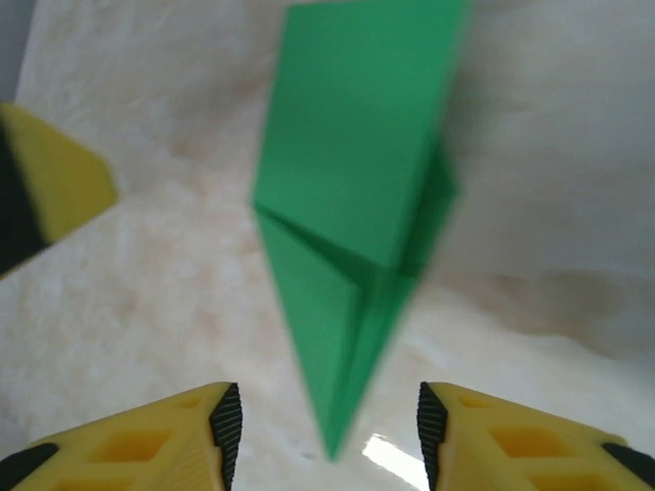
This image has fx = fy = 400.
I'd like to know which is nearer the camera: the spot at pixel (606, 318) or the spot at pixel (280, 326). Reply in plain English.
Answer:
The spot at pixel (606, 318), it seems.
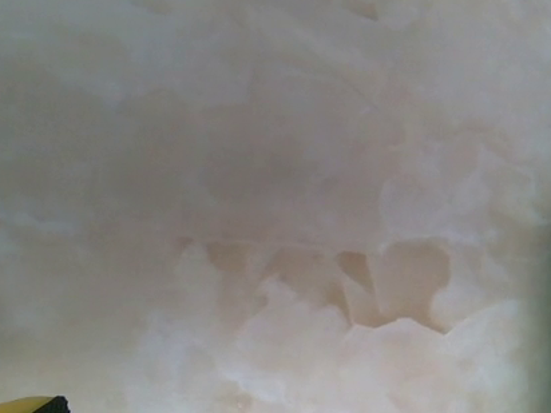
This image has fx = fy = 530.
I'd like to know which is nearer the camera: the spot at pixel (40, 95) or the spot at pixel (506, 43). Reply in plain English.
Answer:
The spot at pixel (40, 95), it seems.
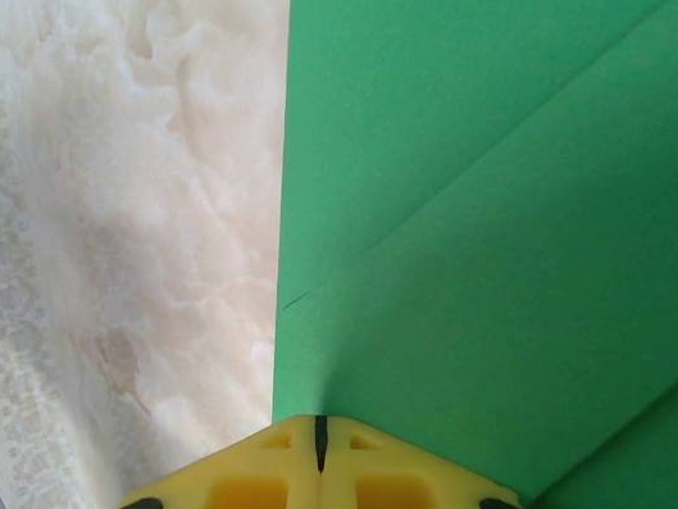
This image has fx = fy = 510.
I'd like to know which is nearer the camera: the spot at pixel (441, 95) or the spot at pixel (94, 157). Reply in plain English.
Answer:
The spot at pixel (441, 95), it seems.
